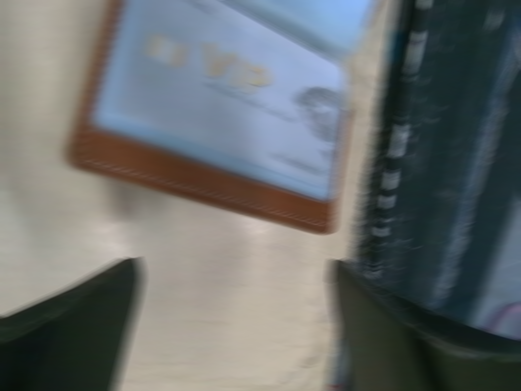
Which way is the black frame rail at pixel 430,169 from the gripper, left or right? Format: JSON {"answer": "right"}
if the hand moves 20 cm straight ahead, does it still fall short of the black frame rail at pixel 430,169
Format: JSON {"answer": false}
